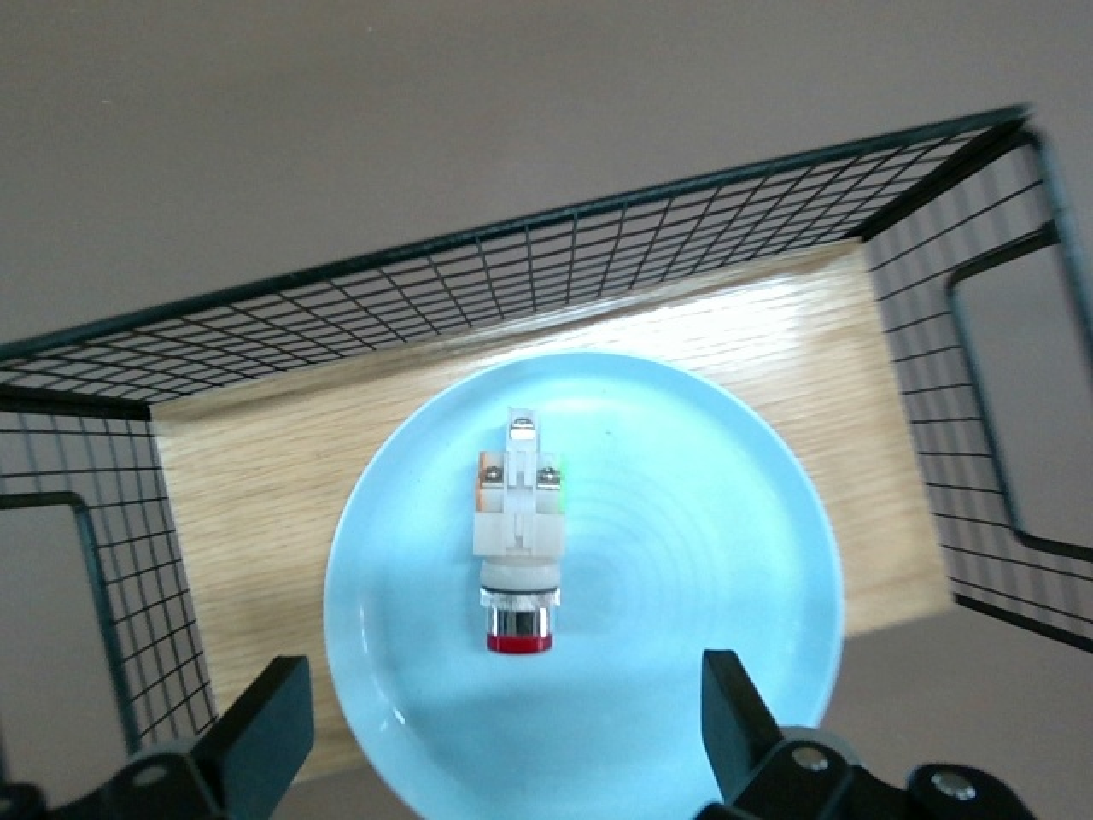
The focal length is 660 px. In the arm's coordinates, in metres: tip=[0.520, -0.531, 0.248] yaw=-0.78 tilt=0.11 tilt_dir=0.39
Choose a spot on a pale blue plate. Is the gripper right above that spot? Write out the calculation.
Pale blue plate: at (701, 542)
Where the gripper would land: (514, 595)
Gap right in the image ≈ 0.071 m
Gap up in the image ≈ 0.015 m
Image right, in the arm's axes = (cos(yaw), sin(yaw)) = (cos(-0.78), sin(-0.78)) = (0.711, -0.703)
Image up, in the arm's axes = (-sin(yaw), cos(yaw)) = (0.703, 0.711)
Move = gap right × image right + gap up × image up = 0.071 × (0.711, -0.703) + 0.015 × (0.703, 0.711) = (0.061, -0.039) m
Target = tip + move = (0.520, -0.531) + (0.061, -0.039) = (0.581, -0.570) m
Distance to move = √(0.061² + (-0.039)²) = 0.072 m
Lined up (within 0.02 m)? 0.072 ≥ 0.02, so no
